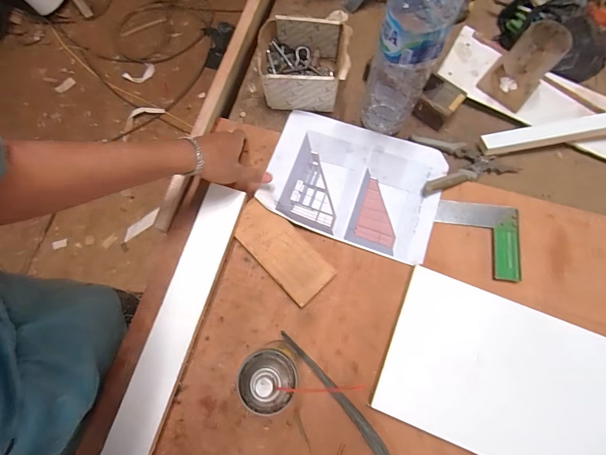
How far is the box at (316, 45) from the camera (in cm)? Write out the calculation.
Edge pixels: (305, 17), (305, 111)
Actual size parallel to the image plane ≈ 16.7 cm
Apparent size = 111 − 17 = 94 px
Focal length ≈ 330 px
Distance from the camera = focal length × actual size / apparent size = 330 × 16.7 / 94 = 58.6 cm
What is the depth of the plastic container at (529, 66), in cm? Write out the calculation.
Edge pixels: (559, 23), (495, 100)
Actual size parallel to the image plane ≈ 17.3 cm
Apparent size = √((559 − 495)² + (100 − 23)²) = 100 px
Distance from the camera = focal length × actual size / apparent size = 330 × 17.3 / 100 = 57.1 cm
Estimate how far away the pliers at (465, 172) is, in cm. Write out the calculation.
Edge pixels: (422, 192), (518, 169)
Actual size parallel to the image plane ≈ 17.3 cm
Apparent size = √((518 − 422)² + (192 − 169)²) = 99 px
Distance from the camera = focal length × actual size / apparent size = 330 × 17.3 / 99 = 57.7 cm
